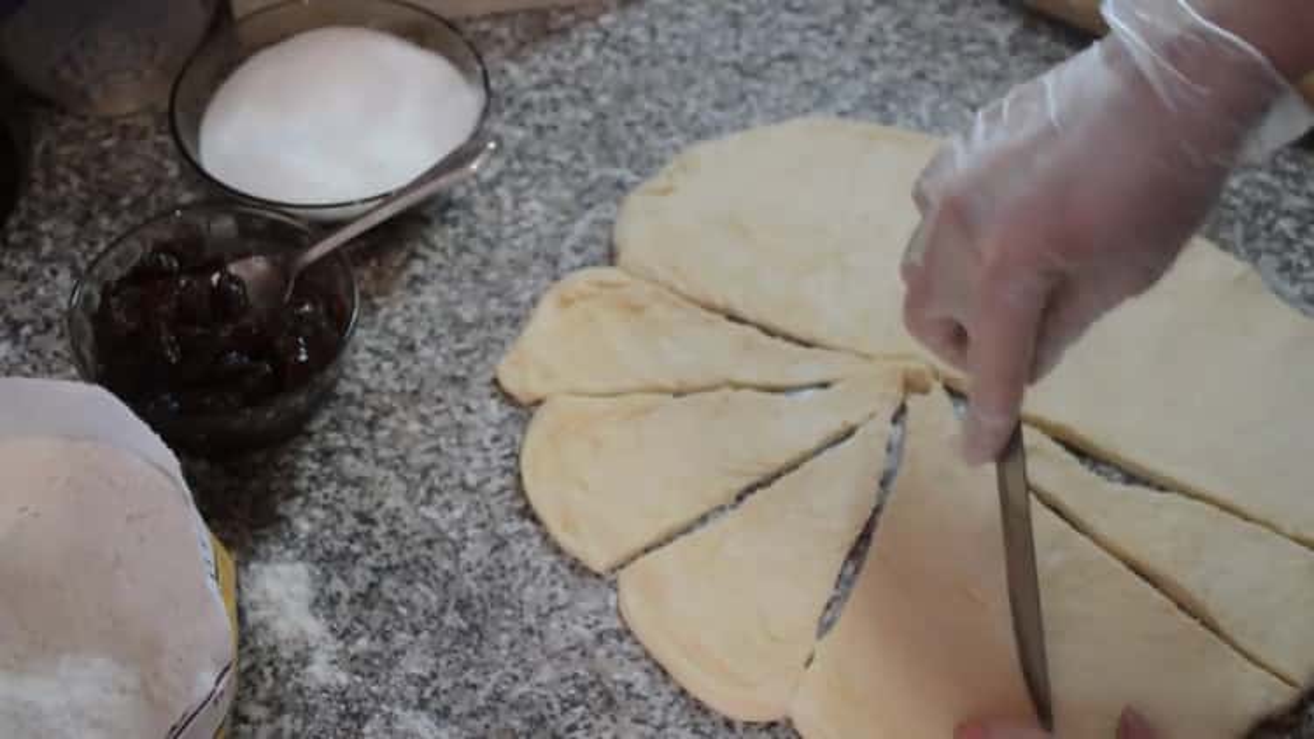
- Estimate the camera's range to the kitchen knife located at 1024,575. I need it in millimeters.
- 860 mm
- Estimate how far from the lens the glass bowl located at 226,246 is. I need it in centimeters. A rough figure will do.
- 94 cm
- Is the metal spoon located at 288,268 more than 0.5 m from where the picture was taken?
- yes
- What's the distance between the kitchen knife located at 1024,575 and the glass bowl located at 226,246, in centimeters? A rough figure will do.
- 37 cm
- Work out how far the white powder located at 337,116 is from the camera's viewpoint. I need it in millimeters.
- 1005 mm
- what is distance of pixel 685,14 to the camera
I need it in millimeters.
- 1118 mm
